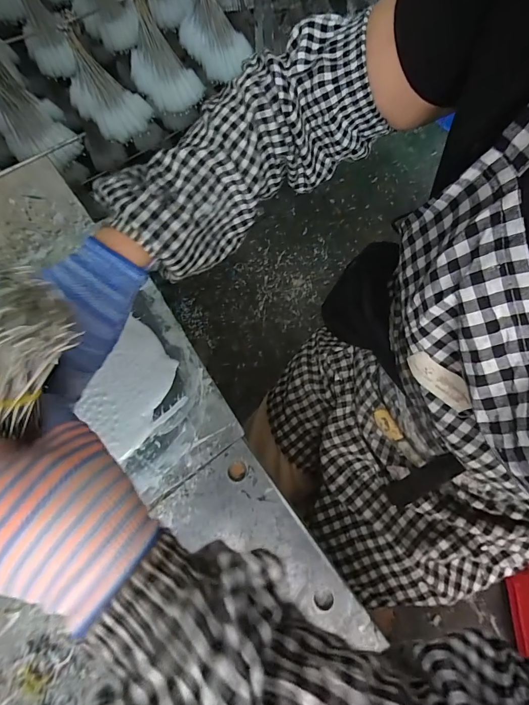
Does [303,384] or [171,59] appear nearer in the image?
[303,384]

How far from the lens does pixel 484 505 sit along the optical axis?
1.326 feet

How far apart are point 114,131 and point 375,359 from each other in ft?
2.275

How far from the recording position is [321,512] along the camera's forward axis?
1.618 feet

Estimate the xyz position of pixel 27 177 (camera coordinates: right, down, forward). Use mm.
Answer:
(-337, -253, 492)

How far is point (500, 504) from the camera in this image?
0.400 meters

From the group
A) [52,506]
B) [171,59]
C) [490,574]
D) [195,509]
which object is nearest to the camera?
[52,506]

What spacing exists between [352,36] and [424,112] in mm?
80

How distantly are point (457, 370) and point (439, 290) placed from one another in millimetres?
77

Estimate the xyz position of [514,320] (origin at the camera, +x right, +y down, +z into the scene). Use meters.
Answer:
(0.152, -0.020, 0.205)

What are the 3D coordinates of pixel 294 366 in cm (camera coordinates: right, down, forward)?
(4.9, 1.8, 55.9)

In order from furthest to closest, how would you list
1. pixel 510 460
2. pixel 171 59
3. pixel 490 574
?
pixel 171 59
pixel 490 574
pixel 510 460

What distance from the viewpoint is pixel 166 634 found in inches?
6.84

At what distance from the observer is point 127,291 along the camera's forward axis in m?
0.260

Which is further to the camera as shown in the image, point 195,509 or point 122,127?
point 122,127

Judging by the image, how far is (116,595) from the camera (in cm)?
17.9

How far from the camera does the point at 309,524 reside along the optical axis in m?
0.498

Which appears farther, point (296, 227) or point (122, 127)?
point (296, 227)

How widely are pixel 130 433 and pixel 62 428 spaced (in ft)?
0.662

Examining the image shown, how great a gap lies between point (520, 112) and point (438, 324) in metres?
0.138

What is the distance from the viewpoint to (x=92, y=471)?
0.197 metres

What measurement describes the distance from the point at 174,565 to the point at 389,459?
0.329 meters

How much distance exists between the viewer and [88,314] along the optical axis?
245 millimetres
